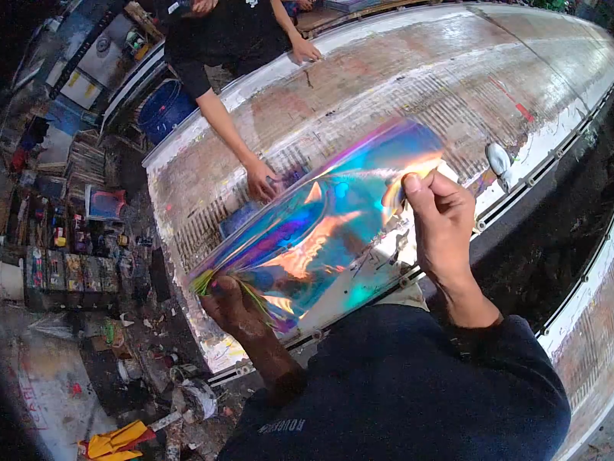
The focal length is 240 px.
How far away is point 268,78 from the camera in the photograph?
0.957 m

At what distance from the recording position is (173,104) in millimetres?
1201

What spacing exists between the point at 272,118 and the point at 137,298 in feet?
6.902

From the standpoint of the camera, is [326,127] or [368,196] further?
[326,127]

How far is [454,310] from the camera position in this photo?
0.818 feet

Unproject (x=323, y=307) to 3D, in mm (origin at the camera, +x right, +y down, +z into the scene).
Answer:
(49, 236, 698)

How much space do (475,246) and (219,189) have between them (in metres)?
1.425

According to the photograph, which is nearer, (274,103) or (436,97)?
(436,97)

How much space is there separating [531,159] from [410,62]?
65.8 cm

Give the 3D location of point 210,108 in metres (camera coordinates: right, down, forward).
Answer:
(-0.342, -0.419, 0.688)

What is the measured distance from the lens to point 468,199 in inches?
7.44

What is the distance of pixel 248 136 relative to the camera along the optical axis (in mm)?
923

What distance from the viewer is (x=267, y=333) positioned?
317mm

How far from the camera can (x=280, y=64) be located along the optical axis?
95.1 centimetres

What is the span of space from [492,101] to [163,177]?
1.555m

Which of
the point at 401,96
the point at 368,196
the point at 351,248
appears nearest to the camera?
the point at 368,196

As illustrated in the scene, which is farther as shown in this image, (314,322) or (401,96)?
(401,96)

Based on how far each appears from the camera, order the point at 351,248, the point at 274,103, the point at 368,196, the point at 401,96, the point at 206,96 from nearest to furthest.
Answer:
the point at 368,196 → the point at 351,248 → the point at 206,96 → the point at 401,96 → the point at 274,103

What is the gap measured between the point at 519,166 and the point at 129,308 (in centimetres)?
298.8

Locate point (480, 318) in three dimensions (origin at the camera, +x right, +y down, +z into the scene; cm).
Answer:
(23.4, 12.1, 24.1)

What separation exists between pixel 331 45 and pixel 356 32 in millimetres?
172

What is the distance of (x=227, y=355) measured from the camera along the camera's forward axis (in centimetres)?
75.0

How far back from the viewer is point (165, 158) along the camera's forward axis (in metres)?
1.045
